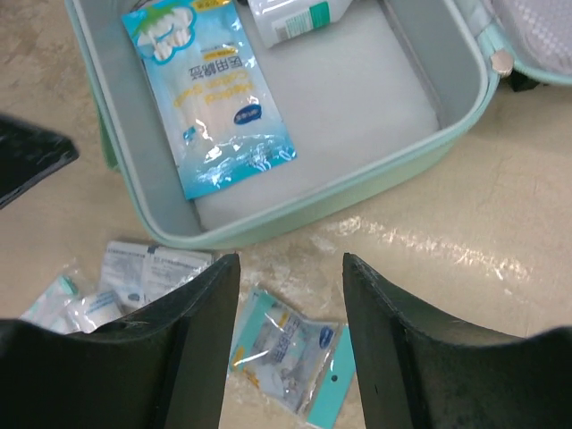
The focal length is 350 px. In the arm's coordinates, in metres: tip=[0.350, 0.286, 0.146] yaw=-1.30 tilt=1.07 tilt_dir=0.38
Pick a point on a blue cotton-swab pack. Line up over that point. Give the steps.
Blue cotton-swab pack: at (225, 129)
Where the gripper would land: (324, 271)
Gap right in the picture ≈ -0.074 m
Gap up in the picture ≈ 0.112 m
Picture right, in the arm's axes = (cos(yaw), sin(yaw)) = (cos(-1.30), sin(-1.30)) = (0.267, -0.964)
Picture up, in the arm's axes = (-sin(yaw), cos(yaw)) = (0.964, 0.267)
Move = gap right × picture right + gap up × picture up = -0.074 × (0.267, -0.964) + 0.112 × (0.964, 0.267) = (0.088, 0.101) m
Goal = tip + move = (0.350, 0.286) + (0.088, 0.101) = (0.438, 0.387) m
Distance to move = √(0.088² + 0.101²) = 0.134 m
Lined up before moving (within 0.02 m)? 0.134 ≥ 0.02, so no
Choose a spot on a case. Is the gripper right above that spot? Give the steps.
Case: at (376, 91)
Where the gripper would land: (324, 271)
Gap right in the picture ≈ 0.045 m
Gap up in the picture ≈ 0.140 m
Picture right, in the arm's axes = (cos(yaw), sin(yaw)) = (cos(-1.30), sin(-1.30)) = (0.267, -0.964)
Picture up, in the arm's axes = (-sin(yaw), cos(yaw)) = (0.964, 0.267)
Move = gap right × picture right + gap up × picture up = 0.045 × (0.267, -0.964) + 0.140 × (0.964, 0.267) = (0.147, -0.006) m
Goal = tip + move = (0.350, 0.286) + (0.147, -0.006) = (0.497, 0.280) m
Distance to move = √(0.147² + (-0.006)²) = 0.147 m
Lined up (within 0.02 m)? 0.147 ≥ 0.02, so no
